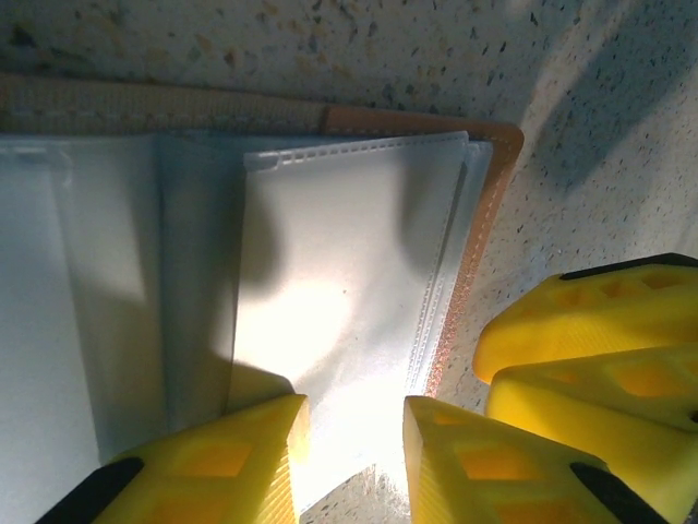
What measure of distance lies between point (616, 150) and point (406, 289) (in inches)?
4.81

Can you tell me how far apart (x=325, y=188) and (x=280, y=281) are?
1.8 cm

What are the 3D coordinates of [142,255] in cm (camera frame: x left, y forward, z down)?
(3.0, 6.2, -0.1)

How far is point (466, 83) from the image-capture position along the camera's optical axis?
0.312 feet

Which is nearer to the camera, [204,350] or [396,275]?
[204,350]

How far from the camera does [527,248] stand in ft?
0.50

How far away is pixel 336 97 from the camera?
0.248 ft

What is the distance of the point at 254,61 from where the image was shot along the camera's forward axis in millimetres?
64

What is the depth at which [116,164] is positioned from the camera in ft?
0.18

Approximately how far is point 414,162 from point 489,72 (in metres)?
0.03

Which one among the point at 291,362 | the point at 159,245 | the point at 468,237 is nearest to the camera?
the point at 159,245

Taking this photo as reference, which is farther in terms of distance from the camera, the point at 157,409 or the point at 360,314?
the point at 360,314

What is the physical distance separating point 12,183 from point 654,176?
0.836 feet

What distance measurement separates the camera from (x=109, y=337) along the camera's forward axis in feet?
0.21

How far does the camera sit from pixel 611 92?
142mm

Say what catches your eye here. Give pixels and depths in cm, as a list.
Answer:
- card holder (327, 317): 8.8 cm

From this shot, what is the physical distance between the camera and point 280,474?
65mm

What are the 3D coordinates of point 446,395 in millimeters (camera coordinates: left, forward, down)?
(-38, 163, 52)
